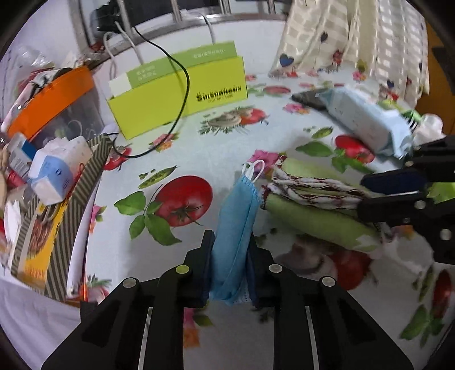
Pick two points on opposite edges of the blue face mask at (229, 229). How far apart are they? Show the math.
Real size ≈ 2.1 cm
Edge pixels: (217, 228), (251, 233)
Size in pixels = √((251 - 217)² + (233 - 228)²) = 34 px
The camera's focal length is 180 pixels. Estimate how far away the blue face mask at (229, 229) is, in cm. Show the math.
Distance = focal length · real size / size in pixels = 180 · 2.1 / 34 = 11.1 cm
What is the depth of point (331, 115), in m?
0.257
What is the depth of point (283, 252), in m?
0.133
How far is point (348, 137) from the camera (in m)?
0.213
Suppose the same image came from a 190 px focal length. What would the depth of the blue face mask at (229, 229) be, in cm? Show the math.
Distance = focal length · real size / size in pixels = 190 · 2.1 / 34 = 11.7 cm
